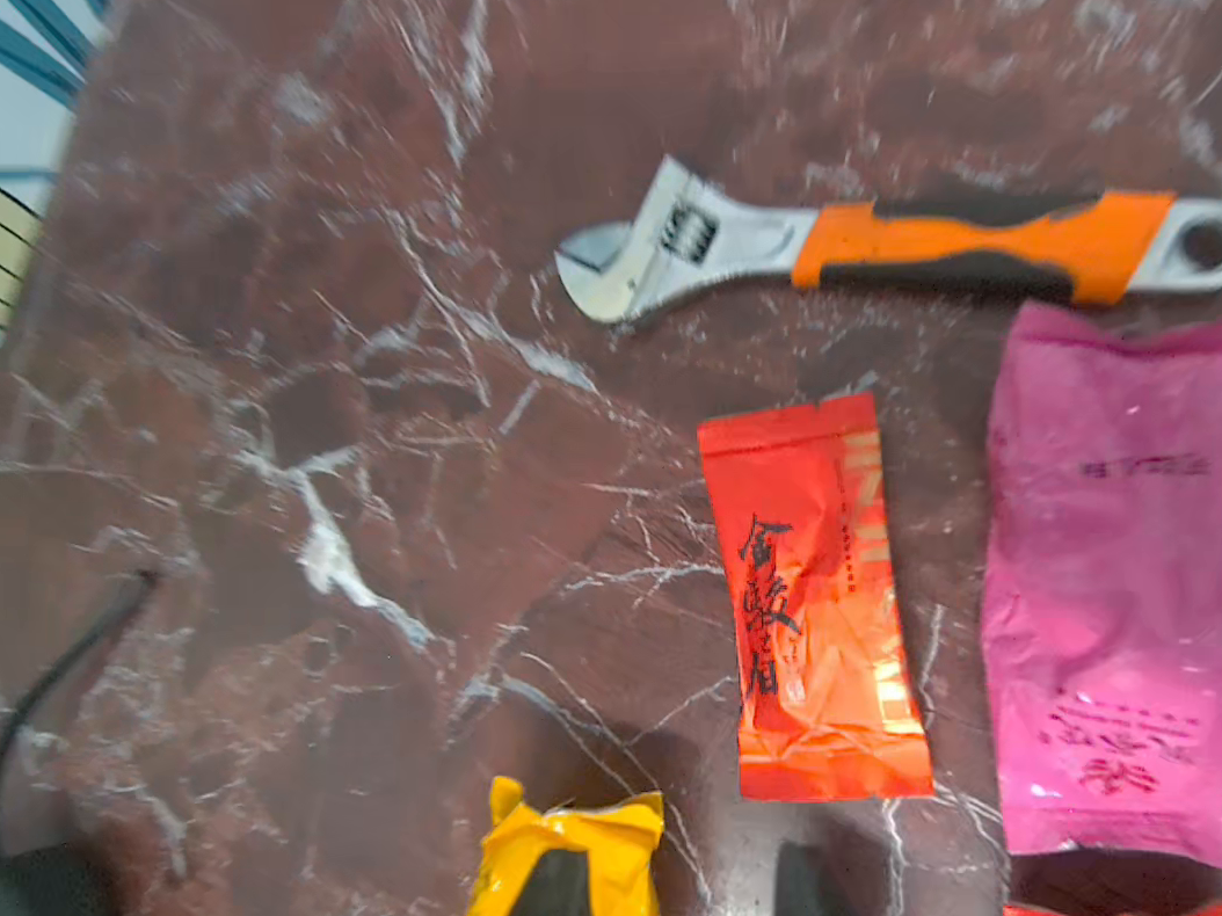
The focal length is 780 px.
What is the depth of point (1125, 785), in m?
0.189
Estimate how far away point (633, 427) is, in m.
0.267
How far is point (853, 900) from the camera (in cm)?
22.7
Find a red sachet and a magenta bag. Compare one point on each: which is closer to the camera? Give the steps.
Red sachet: at (831, 738), depth: about 22.6 cm
Magenta bag: at (1126, 429), depth: about 18.0 cm
Depths: 18.0 < 22.6
Closer to the camera: magenta bag
